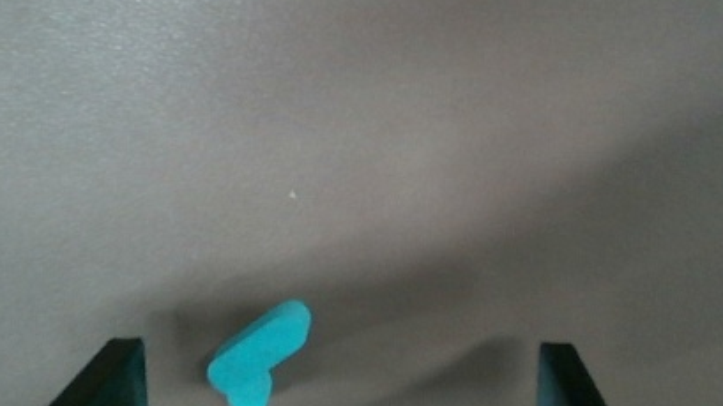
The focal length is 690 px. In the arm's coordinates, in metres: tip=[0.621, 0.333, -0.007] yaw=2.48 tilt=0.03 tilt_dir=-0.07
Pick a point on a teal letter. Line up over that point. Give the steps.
Teal letter: at (260, 355)
Spot straight below the gripper: (348, 359)
Error right in the image ≈ -0.018 m
Error up in the image ≈ 0.008 m
Image right, in the arm's axes = (cos(yaw), sin(yaw)) = (cos(2.48), sin(2.48)) = (-0.789, 0.614)
Image up, in the arm's axes = (-sin(yaw), cos(yaw)) = (-0.614, -0.789)
Move = error right × image right + error up × image up = -0.018 × (-0.789, 0.614) + 0.008 × (-0.614, -0.789) = (0.009, -0.017) m
New position = tip + move = (0.621, 0.333) + (0.009, -0.017) = (0.630, 0.316) m
Distance to move = √(0.009² + (-0.017)²) = 0.019 m
Lined up before the move (within 0.02 m)? 0.019 < 0.02, so yes
